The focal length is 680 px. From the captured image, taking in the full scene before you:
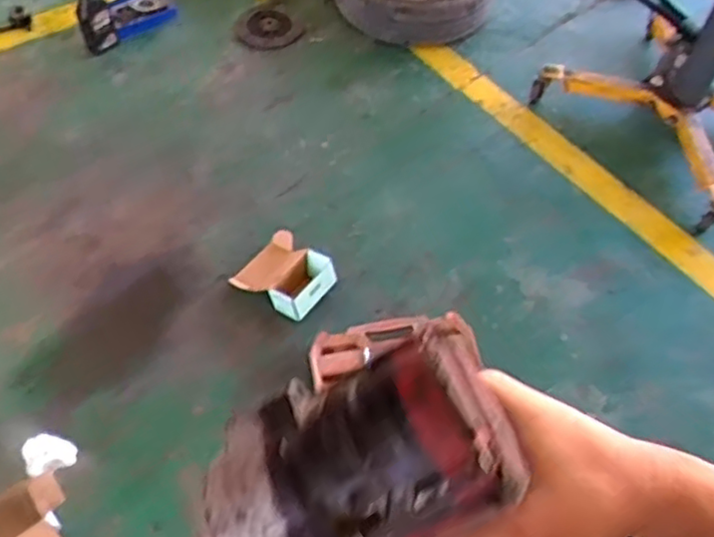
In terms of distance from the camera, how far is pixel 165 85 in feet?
6.87

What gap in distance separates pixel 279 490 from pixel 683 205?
208.0 cm

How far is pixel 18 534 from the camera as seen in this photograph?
129.8 cm

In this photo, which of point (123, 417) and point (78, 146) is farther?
point (78, 146)

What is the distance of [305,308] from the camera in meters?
1.69

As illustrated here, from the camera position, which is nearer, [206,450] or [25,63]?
[206,450]

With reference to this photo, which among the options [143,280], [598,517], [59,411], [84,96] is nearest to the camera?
[598,517]

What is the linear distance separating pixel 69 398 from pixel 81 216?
545 mm

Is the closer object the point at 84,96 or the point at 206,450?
the point at 206,450

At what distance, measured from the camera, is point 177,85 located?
6.901 ft

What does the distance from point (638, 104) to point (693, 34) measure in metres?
0.23

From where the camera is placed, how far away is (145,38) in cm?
217.3

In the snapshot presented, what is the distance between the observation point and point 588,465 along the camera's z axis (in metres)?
0.28

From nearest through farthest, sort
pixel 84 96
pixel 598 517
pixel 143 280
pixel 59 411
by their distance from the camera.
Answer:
pixel 598 517
pixel 59 411
pixel 143 280
pixel 84 96

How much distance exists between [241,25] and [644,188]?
55.23 inches

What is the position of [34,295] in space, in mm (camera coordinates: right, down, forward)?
(-799, 68, 1684)

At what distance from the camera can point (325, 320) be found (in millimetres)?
1699

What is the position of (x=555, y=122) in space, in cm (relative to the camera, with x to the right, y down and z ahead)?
(62.8, -46.1, 212.7)

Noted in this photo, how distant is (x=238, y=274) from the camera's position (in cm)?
176.0

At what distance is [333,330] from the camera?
5.586 ft

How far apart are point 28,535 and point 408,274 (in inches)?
40.73

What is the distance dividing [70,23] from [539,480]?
7.623 feet

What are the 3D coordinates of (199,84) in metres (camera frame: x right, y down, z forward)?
(-0.487, -0.570, 2.104)
